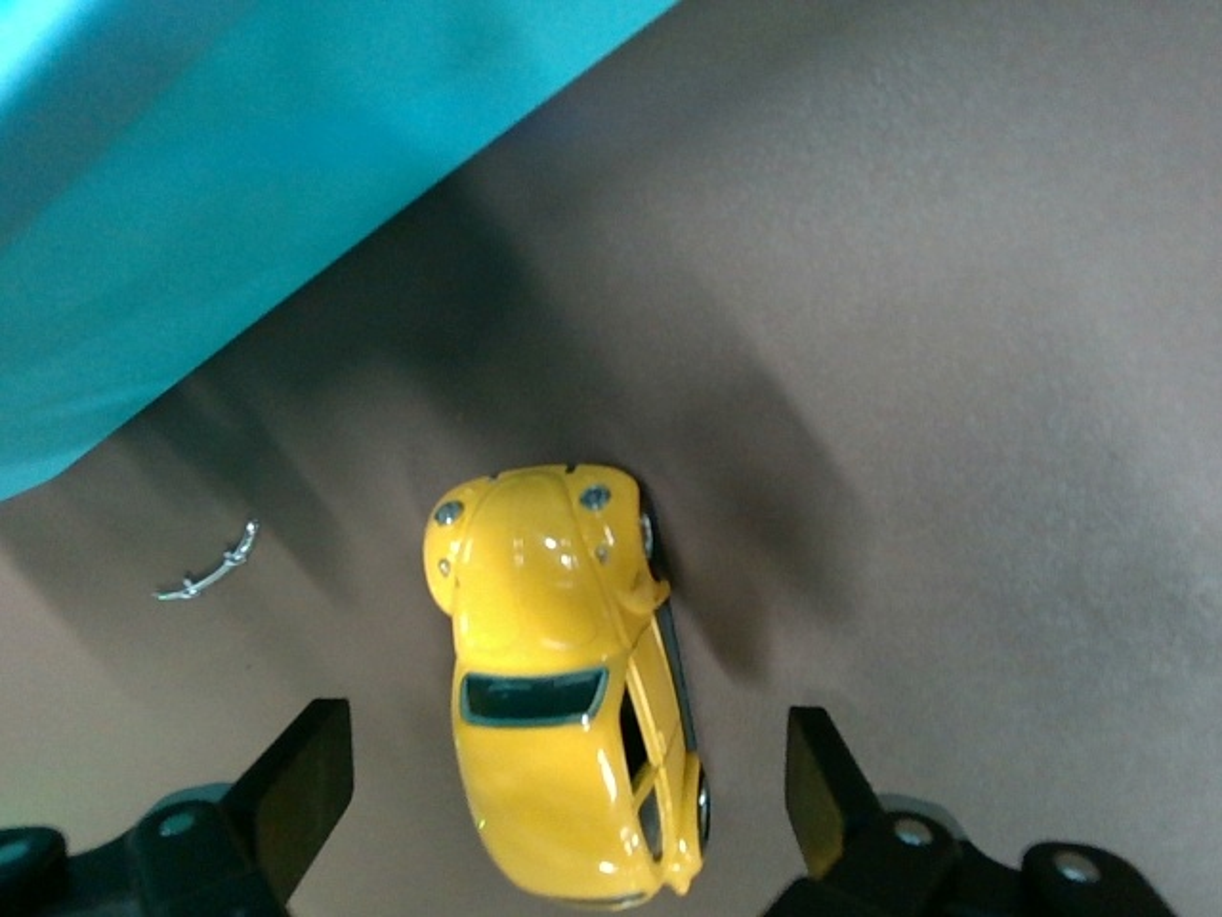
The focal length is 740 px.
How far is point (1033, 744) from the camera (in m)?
0.157
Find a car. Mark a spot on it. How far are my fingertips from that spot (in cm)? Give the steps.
Where the fingertips would meet: pixel (570, 746), depth ~ 16.4 cm
Car: pixel (545, 572), depth ~ 14.7 cm
Forward = object depth - fingertip depth = 14.7 - 16.4 = -1.7 cm
Right of the fingertips ~ -0.4 cm
Down from the fingertips ~ -4.1 cm
Distance = sqrt(forward**2 + right**2 + down**2) = sqrt((-1.7)**2 + (-0.4)**2 + (-4.1)**2) = 4.5 cm
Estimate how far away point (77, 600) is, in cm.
20.6
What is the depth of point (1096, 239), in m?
0.125
